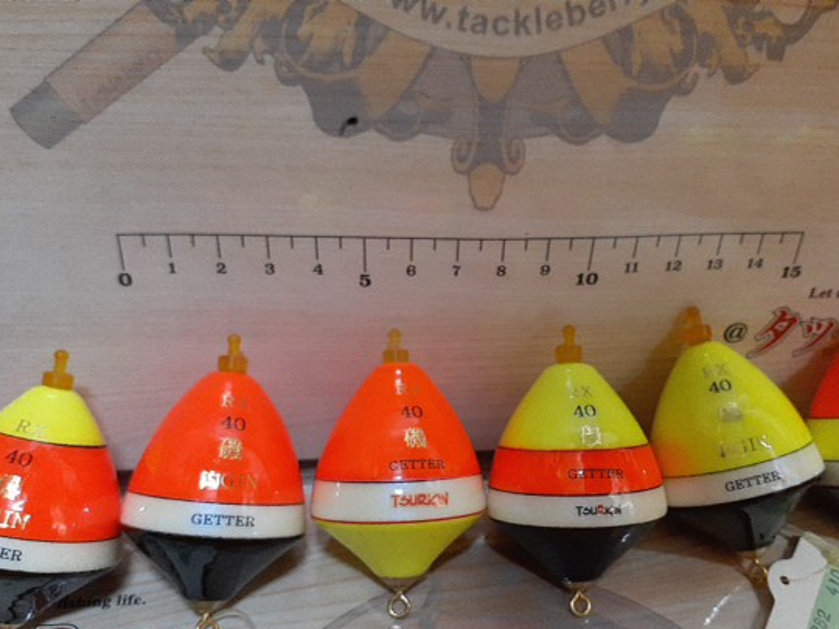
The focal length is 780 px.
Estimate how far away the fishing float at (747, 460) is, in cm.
18.1
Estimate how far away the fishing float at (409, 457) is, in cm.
17.7
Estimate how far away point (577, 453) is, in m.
0.154
